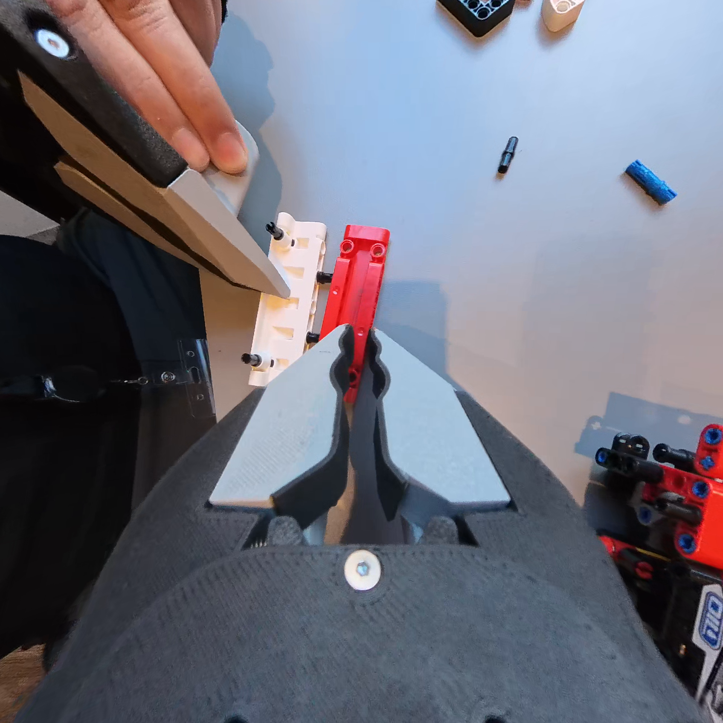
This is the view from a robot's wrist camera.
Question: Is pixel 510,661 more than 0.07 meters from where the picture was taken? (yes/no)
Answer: no

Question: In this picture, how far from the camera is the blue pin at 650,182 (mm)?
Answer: 136 millimeters.

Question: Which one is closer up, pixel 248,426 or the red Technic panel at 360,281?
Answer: Pixel 248,426 is nearer.

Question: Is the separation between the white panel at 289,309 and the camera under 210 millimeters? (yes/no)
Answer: yes

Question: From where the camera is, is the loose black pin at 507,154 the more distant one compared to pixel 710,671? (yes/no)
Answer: yes

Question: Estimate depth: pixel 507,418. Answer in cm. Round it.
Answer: The depth is 14 centimeters.

